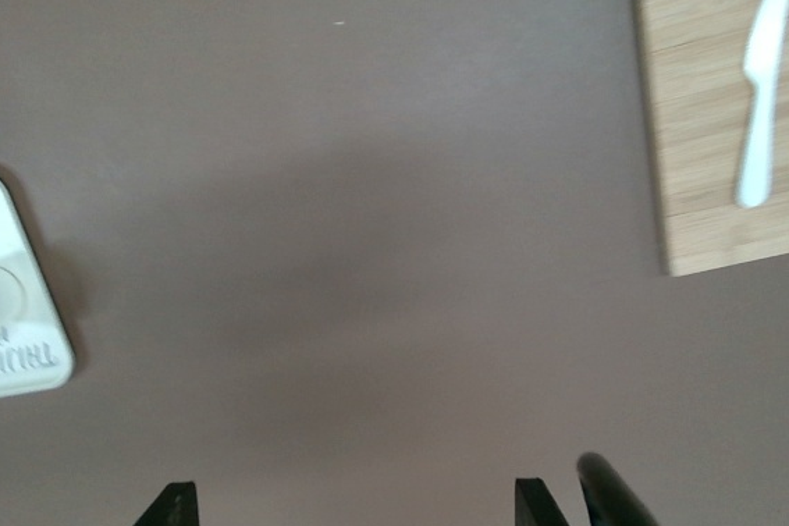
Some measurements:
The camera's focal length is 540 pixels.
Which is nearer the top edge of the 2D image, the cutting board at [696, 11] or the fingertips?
the cutting board at [696, 11]

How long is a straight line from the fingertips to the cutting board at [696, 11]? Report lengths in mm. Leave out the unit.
434

